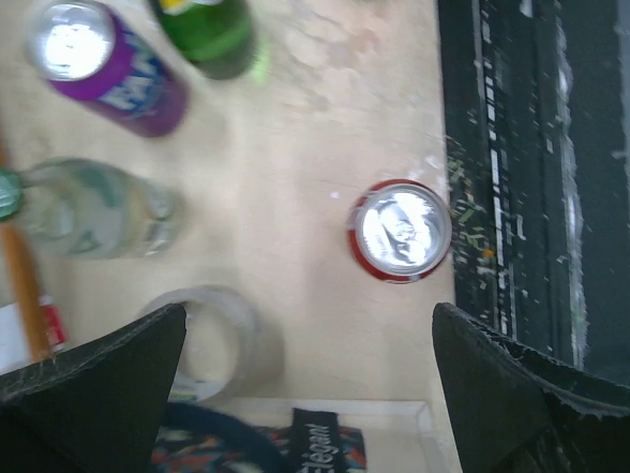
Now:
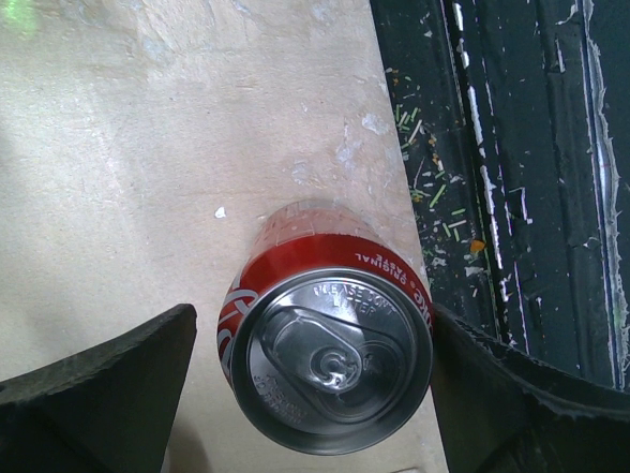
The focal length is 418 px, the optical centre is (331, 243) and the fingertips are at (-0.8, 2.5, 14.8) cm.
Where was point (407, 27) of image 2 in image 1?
[461, 115]
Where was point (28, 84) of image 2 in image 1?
[252, 108]
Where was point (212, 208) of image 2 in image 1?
[331, 191]
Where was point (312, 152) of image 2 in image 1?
[394, 171]
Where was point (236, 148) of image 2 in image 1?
[352, 160]
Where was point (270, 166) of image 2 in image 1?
[368, 174]
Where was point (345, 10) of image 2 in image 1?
[427, 99]
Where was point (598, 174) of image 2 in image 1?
[569, 216]
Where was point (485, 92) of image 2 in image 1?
[503, 156]
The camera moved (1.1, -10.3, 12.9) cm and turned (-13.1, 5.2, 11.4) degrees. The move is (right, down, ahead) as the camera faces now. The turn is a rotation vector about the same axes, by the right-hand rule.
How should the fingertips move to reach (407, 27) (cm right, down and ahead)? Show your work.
In image 1: (461, 115)
Lens distortion: small
With the camera's turn undone = (461, 115) rotated by (13.1, -5.2, -11.4) degrees = (392, -17)
Disparity in y = -17 − 27 = -44 px
Pixels from centre = -17 − 243 = -260 px
Depth = (focal length × move down − pixels from centre × move ahead) ÷ disparity = (418 × (-10.3) − (-260) × 12.9) ÷ (-44) = (-4305.4 − (-3354)) ÷ (-44) = -951.4 ÷ (-44) = 21.6 cm
Right of the camera = (x − centre x) × depth ÷ focal length = (407 − 331) × 21.6 ÷ 418 = 3.9 cm
Down from the camera = (y − centre y) × depth ÷ focal length = (27 − 243) × 21.6 ÷ 418 = -11.2 cm
From the fingertips = (right, down, depth) − fingertips = (3.9, -11.2, 21.6) − (-0.8, 2.5, 14.8) = (4.7, -13.7, 6.8) cm
Is that point where the fingertips would close? no
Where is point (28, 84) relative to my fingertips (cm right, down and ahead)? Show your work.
In image 1: (252, 108)
Lens distortion: small
With the camera's turn undone = (252, 108) rotated by (13.1, -5.2, -11.4) degrees = (162, 13)
Disparity in x = 162 − 28 = 134 px
Pixels from centre = 162 − 331 = -169 px
Depth = (focal length × move right − pixels from centre × move ahead) ÷ disparity = (418 × 1.1 − (-169) × 12.9) ÷ 134 = (459.8 − (-2180.1)) ÷ 134 = 2639.9 ÷ 134 = 19.7 cm
Right of the camera ≈ -14.5 cm
Down from the camera ≈ -7.6 cm
From the fingertips = (right, down, depth) − fingertips = (-14.5, -7.6, 19.7) − (-0.8, 2.5, 14.8) = (-13.7, -10.1, 4.9) cm
Is that point where the fingertips would close? no
